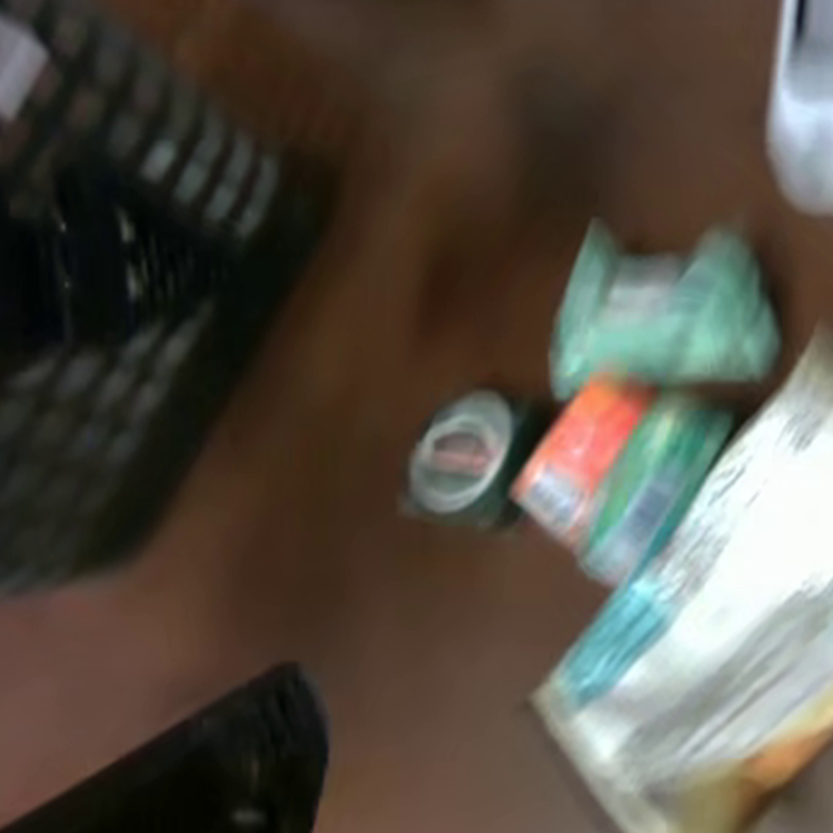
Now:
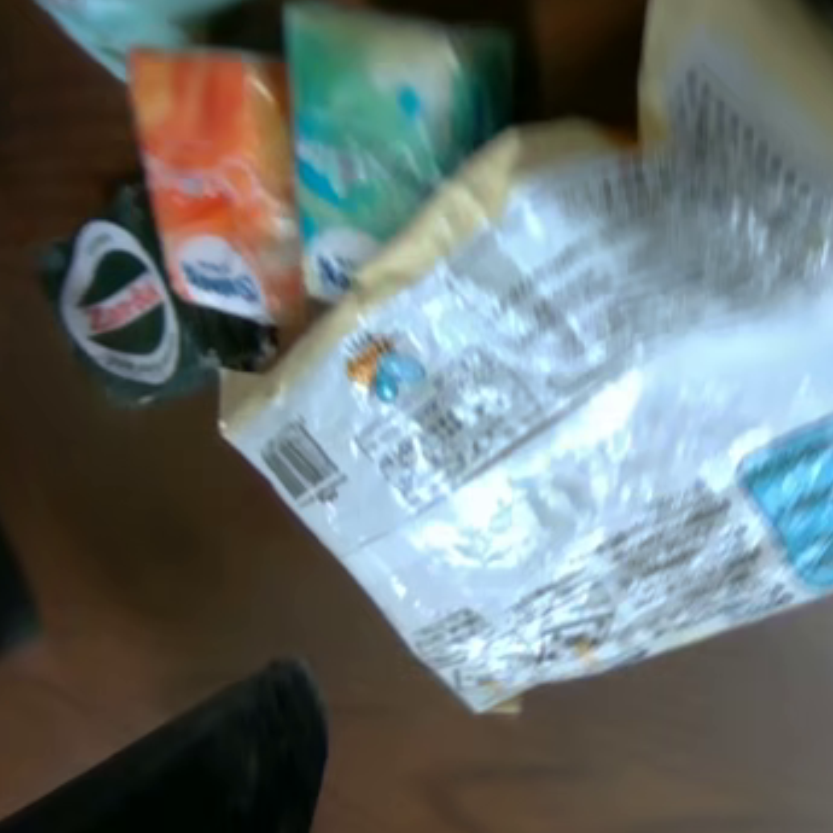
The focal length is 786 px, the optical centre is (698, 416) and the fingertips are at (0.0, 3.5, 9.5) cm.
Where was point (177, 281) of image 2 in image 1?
[521, 483]
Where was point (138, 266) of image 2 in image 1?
[483, 451]
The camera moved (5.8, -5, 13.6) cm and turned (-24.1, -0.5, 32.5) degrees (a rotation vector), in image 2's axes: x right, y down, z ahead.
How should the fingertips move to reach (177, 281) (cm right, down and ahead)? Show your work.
In image 1: (521, 483)
Lens distortion: small
With the camera's turn undone = (521, 483) rotated by (24.1, 0.5, -32.5) degrees = (495, 249)
Disparity in x = 495 - 177 = 318 px
Pixels from centre = 495 - 698 = -203 px
Depth = (focal length * move right - pixels from centre * move ahead) / disparity = (786 * 5.8 - (-203) * 13.6) / 318 = (4558.8 - (-2760.8)) / 318 = 7319.6 / 318 = 23.0 cm
Right of the camera ≈ -15.4 cm
Down from the camera ≈ -4.0 cm
Offset = (right, down, depth) - fingertips = (-15.4, -4.0, 23.0) - (0.0, 3.5, 9.5) = (-15.4, -7.5, 13.5) cm
Would the fingertips close on that exact spot? no
